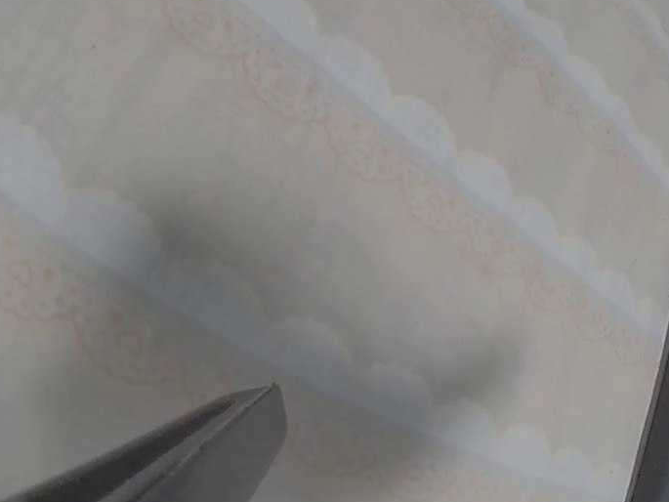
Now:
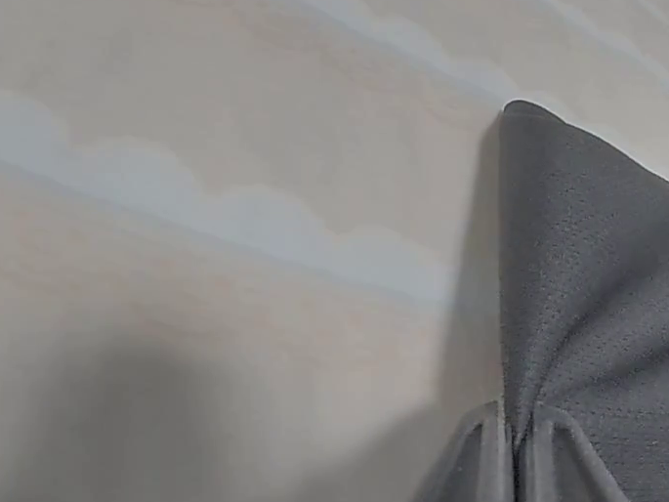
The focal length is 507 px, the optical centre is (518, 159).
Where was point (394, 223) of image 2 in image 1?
out of view
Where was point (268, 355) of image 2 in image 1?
[162, 20]
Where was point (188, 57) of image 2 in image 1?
out of view
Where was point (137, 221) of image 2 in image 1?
out of view
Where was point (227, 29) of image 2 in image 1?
out of view
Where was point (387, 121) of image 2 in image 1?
out of view
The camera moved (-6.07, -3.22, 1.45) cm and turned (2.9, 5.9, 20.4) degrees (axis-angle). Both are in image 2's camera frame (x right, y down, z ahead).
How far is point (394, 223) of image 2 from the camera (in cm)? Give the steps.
Match in image 1: out of view, so can't triangulate
Estimated depth ≈ 12.4 cm
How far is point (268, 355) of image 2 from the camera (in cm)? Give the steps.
Match in image 1: (162, 20)
Lens distortion: too large to triangulate
Estimated depth ≈ 8.9 cm
